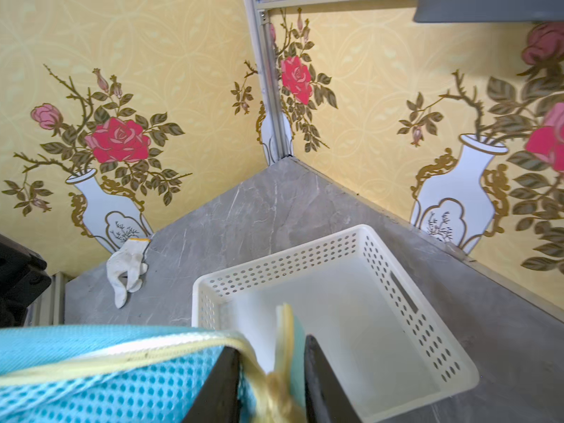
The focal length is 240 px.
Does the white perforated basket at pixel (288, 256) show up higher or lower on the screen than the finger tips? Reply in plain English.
In the image, the white perforated basket at pixel (288, 256) appears higher than the finger tips.
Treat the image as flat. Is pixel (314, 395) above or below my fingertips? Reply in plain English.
In the image, pixel (314, 395) is below the fingertips.
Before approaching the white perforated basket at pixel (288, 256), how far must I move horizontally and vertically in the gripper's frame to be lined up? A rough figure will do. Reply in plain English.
It's 4 centimetres right and 19 centimetres down in the gripper's frame.
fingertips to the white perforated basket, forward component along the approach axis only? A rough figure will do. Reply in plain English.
About 31 centimetres.
